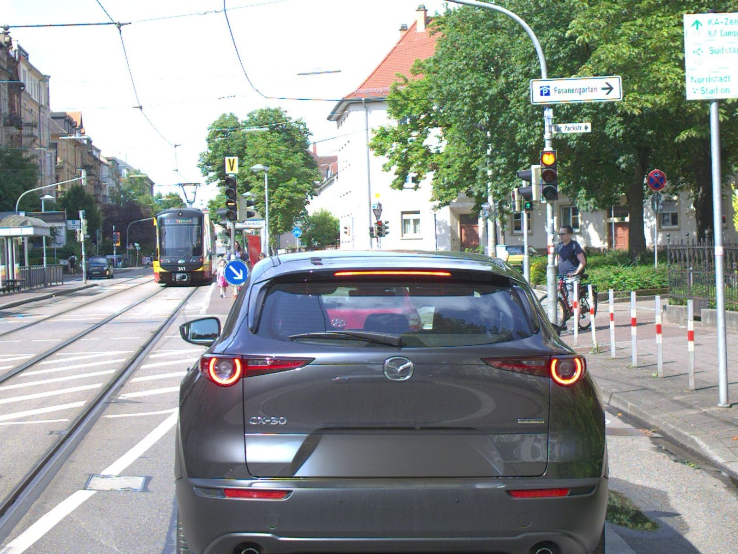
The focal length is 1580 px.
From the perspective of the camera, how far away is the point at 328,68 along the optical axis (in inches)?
2382

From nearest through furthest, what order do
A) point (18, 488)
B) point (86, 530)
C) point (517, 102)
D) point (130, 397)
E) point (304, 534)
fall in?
1. point (304, 534)
2. point (86, 530)
3. point (18, 488)
4. point (130, 397)
5. point (517, 102)

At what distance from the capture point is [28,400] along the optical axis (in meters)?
16.3

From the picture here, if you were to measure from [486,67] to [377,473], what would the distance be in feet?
134

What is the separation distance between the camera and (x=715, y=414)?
14.0 metres

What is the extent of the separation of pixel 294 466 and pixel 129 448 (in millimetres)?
6432

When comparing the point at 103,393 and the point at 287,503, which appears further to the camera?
the point at 103,393

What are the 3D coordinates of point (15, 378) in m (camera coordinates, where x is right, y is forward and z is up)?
(-4.34, 19.39, -1.24)

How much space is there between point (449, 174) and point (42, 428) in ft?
203

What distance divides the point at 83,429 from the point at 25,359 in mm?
9725

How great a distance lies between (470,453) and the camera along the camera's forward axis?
6.19m

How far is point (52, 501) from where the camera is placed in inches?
378

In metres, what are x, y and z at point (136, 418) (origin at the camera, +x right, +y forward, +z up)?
(-2.11, 14.32, -1.27)

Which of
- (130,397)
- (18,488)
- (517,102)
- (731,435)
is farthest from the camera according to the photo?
(517,102)

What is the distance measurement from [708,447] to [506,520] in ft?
21.9

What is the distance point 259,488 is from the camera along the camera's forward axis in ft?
19.7

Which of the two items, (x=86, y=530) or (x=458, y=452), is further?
(x=86, y=530)

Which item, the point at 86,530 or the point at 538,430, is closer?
the point at 538,430

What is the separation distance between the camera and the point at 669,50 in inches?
1302

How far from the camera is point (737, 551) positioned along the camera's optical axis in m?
8.29

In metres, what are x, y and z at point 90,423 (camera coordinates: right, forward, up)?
(-2.51, 14.25, -1.31)

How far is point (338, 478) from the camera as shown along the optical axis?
5891 millimetres

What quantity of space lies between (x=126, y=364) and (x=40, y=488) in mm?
10935
